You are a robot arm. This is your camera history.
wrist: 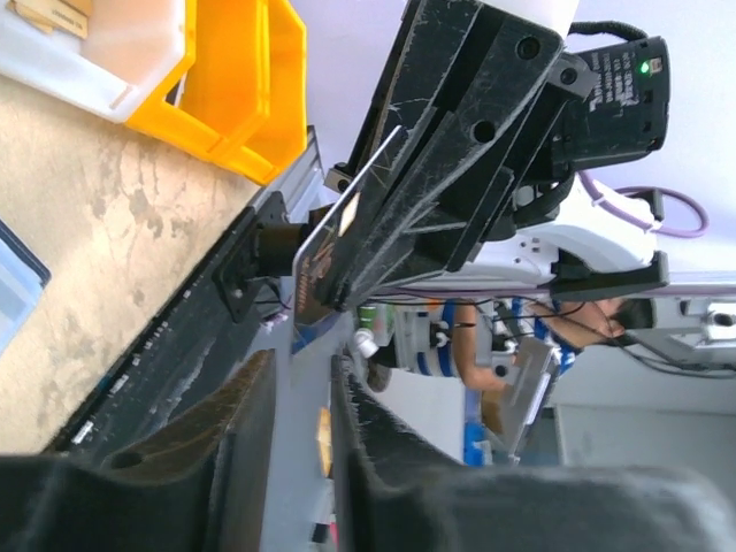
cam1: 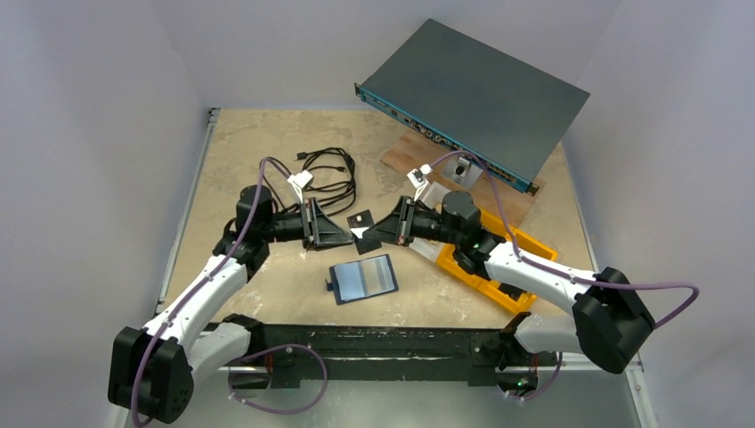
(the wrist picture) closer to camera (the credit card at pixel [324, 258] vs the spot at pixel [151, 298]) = the credit card at pixel [324, 258]
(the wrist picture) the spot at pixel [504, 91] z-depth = 0.177m
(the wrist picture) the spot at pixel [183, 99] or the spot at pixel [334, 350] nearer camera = the spot at pixel [183, 99]
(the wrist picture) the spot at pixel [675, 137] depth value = 0.688m
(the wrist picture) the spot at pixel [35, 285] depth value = 0.279m
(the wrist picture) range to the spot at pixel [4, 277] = 0.259m
